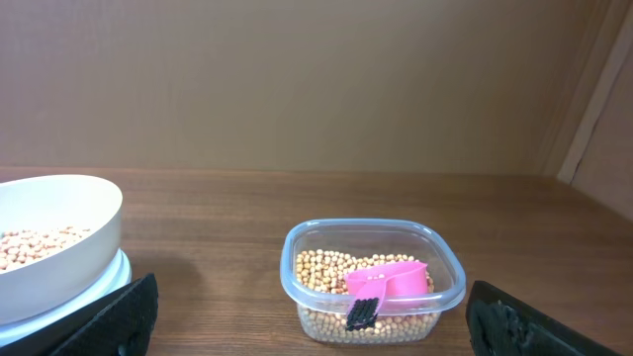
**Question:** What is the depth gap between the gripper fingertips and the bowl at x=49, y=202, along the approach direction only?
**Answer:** 9.0 inches in the pointing direction.

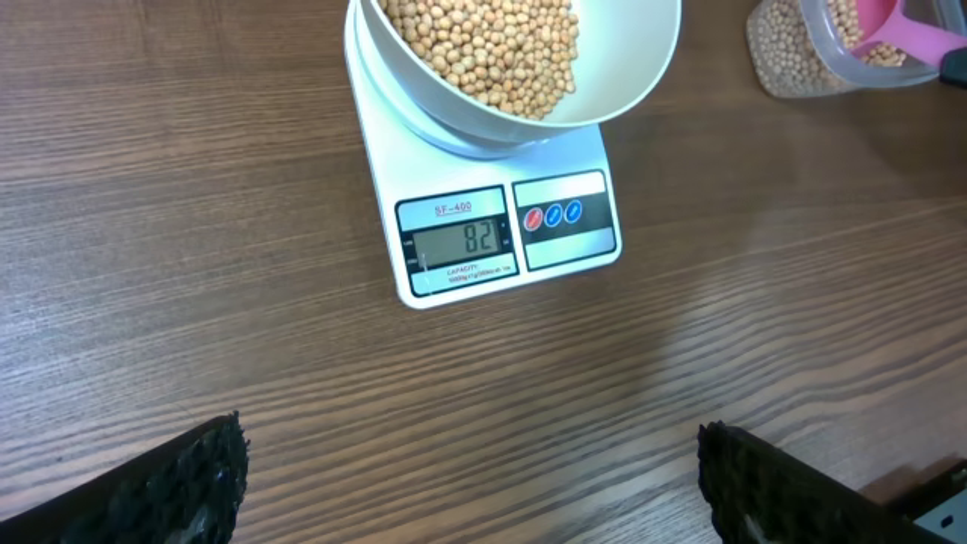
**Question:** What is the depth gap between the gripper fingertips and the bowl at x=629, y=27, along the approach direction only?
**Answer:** 9.4 inches in the pointing direction.

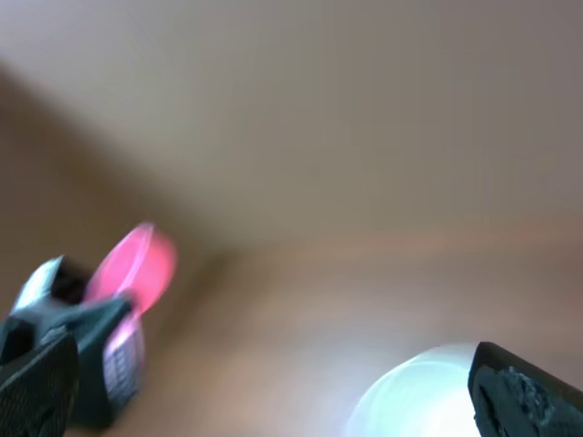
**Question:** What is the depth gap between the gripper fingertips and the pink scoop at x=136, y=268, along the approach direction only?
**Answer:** 7.1 inches in the pointing direction.

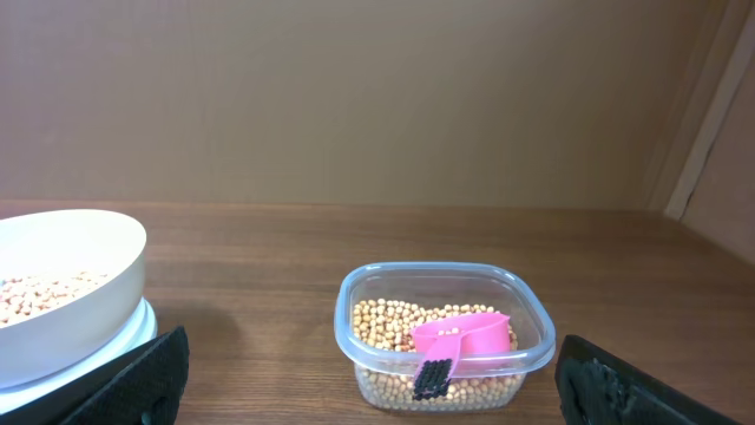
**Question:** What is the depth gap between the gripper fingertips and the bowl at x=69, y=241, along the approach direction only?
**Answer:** 9.1 inches in the pointing direction.

